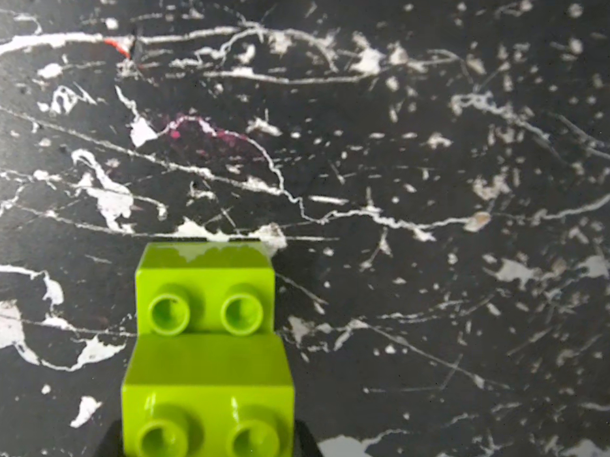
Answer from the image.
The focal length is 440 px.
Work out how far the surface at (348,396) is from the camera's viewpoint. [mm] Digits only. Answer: 138
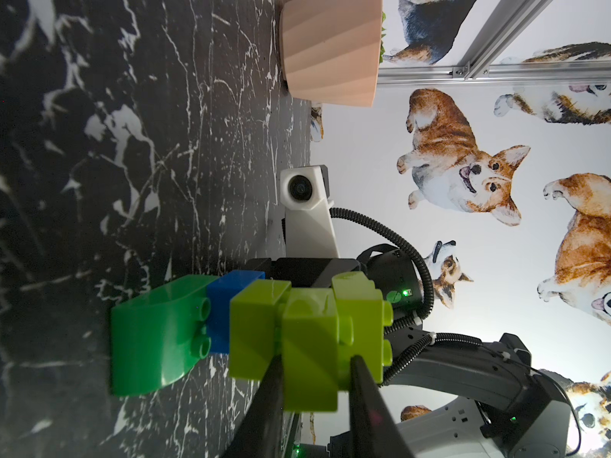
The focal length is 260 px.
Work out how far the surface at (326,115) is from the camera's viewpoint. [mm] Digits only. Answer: 734
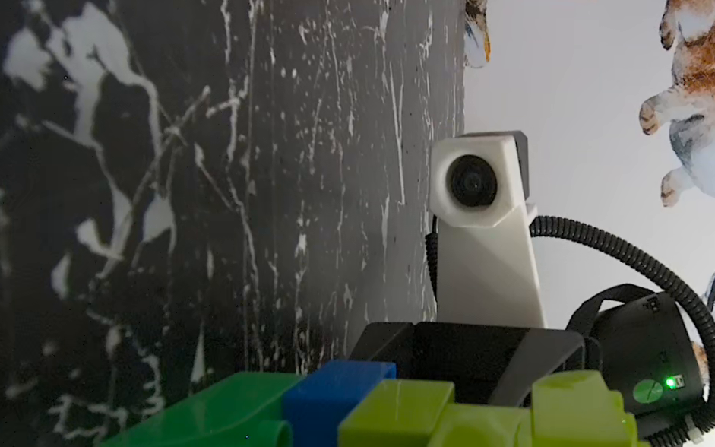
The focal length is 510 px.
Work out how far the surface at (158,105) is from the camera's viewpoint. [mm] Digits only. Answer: 117
